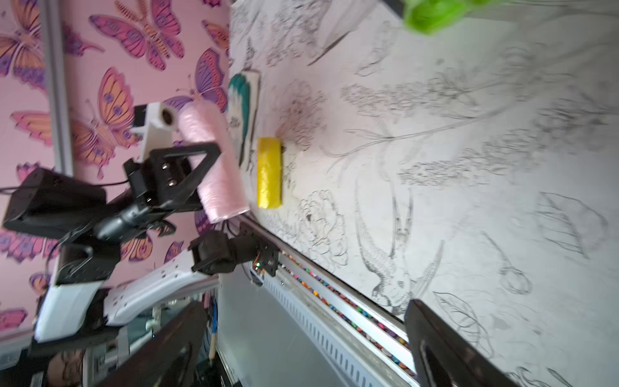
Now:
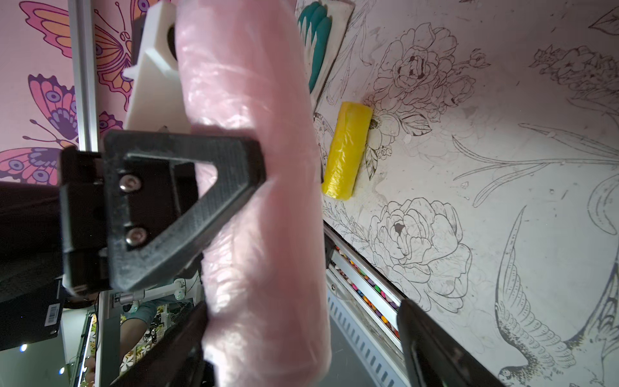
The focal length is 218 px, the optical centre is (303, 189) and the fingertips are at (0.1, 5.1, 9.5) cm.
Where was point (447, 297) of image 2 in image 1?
[340, 255]
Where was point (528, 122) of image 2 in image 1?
[347, 128]
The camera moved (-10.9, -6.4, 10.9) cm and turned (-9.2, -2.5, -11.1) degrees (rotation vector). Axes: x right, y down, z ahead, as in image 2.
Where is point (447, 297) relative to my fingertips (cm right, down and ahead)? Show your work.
Same point in image 1: (340, 255)
Lens distortion: small
With the camera's turn undone = (340, 255) rotated by (9.2, 2.5, 11.1) degrees = (339, 225)
Shift in x = 339 - 447 = -108 px
Pixels from centre = 339 - 303 = 36 px
Depth = (focal length * move right - pixels from centre * move ahead) / shift = (218 * (-10.9) - 36 * 10.9) / (-108) = (-2376.2 - 392.4) / (-108) = -2768.6 / (-108) = 25.6 cm
Right of the camera ≈ 16.9 cm
Down from the camera ≈ 11.8 cm
Offset = (right, down, depth) - fingertips = (16.9, 11.8, 25.6) - (0.1, 5.1, 9.5) = (16.8, 6.7, 16.1) cm
Would the fingertips close on that exact spot? no
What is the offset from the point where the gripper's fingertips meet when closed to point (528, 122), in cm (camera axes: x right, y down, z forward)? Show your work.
Same point in image 1: (347, 128)
Lens distortion: small
With the camera's turn undone = (347, 128) rotated by (9.2, 2.5, 11.1) degrees = (375, 99)
Shift in x = 375 - 528 = -153 px
Pixels from centre = 375 - 303 = 72 px
Depth = (focal length * move right - pixels from centre * move ahead) / shift = (218 * (-10.9) - 72 * 10.9) / (-153) = (-2376.2 - 784.8) / (-153) = -3161 / (-153) = 20.7 cm
Right of the camera ≈ 21.5 cm
Down from the camera ≈ -6.0 cm
Offset = (right, down, depth) - fingertips = (21.5, -6.0, 20.7) - (0.1, 5.1, 9.5) = (21.4, -11.1, 11.2) cm
Would the fingertips close on that exact spot? no
